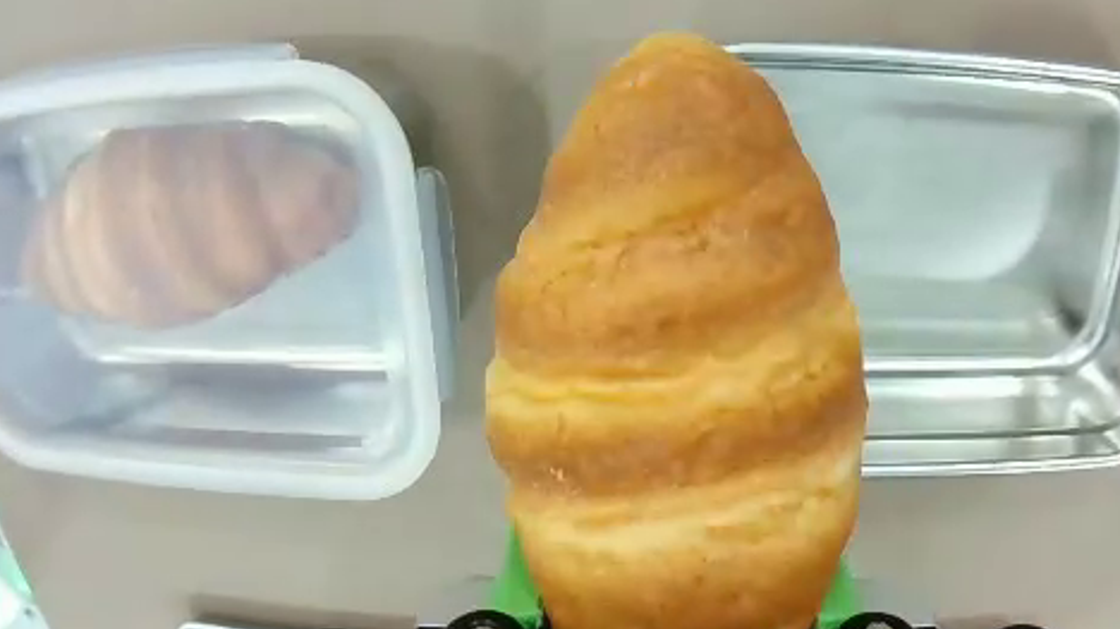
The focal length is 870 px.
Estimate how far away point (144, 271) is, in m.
0.242
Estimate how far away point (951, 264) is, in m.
0.286
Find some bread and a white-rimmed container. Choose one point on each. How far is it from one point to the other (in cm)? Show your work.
Bread: at (676, 376), depth ~ 10.3 cm
White-rimmed container: at (302, 388), depth ~ 28.5 cm
Difference in the image plane ~ 13.2 cm
Depth difference = 28.5 - 10.3 = 18.2 cm
Total distance = sqrt(difference in the image plane**2 + depth difference**2) = sqrt(13.2**2 + 18.2**2) = 22.5 cm
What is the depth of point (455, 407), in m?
0.310
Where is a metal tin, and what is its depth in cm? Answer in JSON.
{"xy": [1037, 214], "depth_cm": 27.9}
